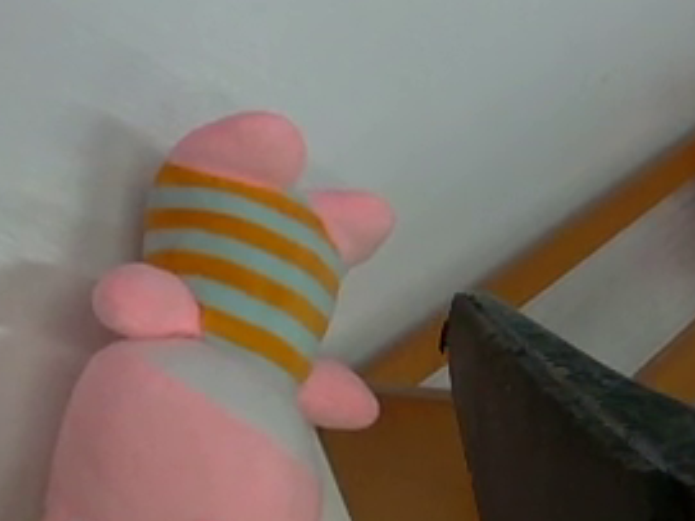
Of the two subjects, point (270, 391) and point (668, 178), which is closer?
point (270, 391)

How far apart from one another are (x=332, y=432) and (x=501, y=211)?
0.546 ft

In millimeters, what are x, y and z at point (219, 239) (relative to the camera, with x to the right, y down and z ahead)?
(-48, -8, 368)

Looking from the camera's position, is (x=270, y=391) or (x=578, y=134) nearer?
(x=270, y=391)

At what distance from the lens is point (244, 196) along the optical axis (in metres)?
0.373

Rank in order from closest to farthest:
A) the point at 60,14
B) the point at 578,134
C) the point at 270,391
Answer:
the point at 270,391, the point at 60,14, the point at 578,134

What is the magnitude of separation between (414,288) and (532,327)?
38.3cm

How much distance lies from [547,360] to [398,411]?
12.08 inches

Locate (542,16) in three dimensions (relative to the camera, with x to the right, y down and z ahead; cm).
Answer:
(11.0, -14.0, 58.3)

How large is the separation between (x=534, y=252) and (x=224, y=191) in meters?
0.226

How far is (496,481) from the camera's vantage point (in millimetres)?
137

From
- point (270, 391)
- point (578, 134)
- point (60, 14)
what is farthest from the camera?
point (578, 134)

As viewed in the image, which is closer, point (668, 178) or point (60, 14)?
point (60, 14)

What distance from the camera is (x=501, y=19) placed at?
0.561 metres

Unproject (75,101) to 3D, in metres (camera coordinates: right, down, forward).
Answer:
(-0.109, -0.064, 0.392)

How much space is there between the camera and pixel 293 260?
38.2 cm

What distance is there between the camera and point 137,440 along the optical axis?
325 millimetres

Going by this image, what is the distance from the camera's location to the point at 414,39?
0.516 metres

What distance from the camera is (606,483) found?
0.319 ft

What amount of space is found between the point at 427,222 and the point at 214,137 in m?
0.175

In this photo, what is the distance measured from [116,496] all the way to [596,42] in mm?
422

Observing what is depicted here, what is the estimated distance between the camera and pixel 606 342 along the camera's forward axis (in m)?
0.610

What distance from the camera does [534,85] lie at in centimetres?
57.7
